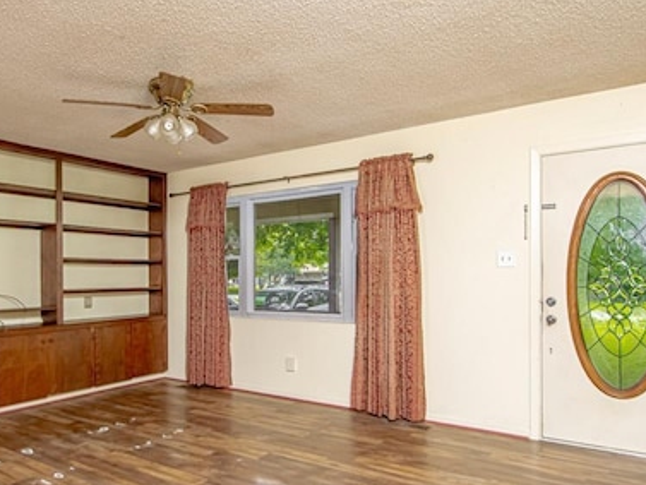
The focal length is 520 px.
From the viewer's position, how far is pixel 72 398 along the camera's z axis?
4.72 meters

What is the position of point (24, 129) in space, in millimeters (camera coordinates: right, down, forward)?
(-2477, -949, 4089)

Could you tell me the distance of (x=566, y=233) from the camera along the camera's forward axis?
4.04 metres

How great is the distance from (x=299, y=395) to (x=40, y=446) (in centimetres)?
241

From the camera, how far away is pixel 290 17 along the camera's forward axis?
8.40 feet

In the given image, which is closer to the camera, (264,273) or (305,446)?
(305,446)

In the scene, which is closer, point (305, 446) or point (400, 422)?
point (305, 446)

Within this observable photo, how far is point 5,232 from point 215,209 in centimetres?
207

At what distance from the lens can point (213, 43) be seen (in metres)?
2.75

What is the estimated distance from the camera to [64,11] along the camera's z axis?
2315mm

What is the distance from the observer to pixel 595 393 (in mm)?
3886

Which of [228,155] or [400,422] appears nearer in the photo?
[400,422]

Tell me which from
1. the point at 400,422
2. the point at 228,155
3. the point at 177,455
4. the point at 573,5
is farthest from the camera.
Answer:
the point at 228,155

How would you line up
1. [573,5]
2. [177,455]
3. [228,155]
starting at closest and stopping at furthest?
[573,5]
[177,455]
[228,155]

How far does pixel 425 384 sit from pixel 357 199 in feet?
5.45

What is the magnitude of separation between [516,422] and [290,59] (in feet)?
9.97

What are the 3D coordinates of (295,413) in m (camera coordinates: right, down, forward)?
(-0.25, 1.50, 4.51)

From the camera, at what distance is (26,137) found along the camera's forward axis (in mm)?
4353

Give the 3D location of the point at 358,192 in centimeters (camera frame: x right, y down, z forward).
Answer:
(29, -42, 472)

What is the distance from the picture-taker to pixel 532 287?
4111 mm

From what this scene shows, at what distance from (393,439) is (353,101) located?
2.44m

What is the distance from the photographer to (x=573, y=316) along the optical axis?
3976 millimetres

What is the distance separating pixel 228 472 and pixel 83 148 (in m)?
3.37
